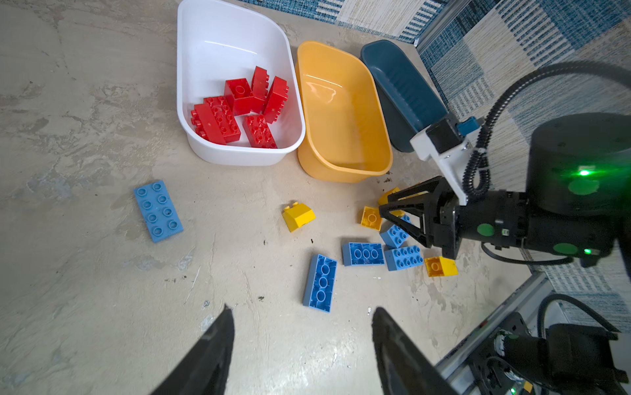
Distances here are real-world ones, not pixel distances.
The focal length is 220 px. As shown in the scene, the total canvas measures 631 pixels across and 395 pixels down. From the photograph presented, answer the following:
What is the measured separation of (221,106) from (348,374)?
1.272 feet

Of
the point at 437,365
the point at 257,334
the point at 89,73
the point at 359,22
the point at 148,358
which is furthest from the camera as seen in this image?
the point at 359,22

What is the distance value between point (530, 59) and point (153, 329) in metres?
0.902

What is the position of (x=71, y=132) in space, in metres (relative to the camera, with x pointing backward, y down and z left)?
(-0.258, -0.064, 0.271)

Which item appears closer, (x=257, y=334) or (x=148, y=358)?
(x=148, y=358)

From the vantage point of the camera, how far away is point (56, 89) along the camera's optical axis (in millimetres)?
267

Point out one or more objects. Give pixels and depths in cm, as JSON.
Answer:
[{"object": "flat blue brick", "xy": [158, 211], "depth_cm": 25.7}]

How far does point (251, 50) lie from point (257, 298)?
0.387 m

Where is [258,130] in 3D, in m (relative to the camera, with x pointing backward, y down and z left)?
(-0.338, -0.085, 0.068)

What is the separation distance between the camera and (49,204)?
22.8cm

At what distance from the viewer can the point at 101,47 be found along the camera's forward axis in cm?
30.7

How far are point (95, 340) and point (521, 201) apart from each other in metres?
0.440

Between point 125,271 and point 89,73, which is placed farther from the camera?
point 89,73

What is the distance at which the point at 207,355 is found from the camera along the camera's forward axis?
6.9 centimetres

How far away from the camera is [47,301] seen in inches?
8.05

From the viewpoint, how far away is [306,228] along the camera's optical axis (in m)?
0.338

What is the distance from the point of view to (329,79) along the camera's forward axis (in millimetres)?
463

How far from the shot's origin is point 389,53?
53.6 centimetres
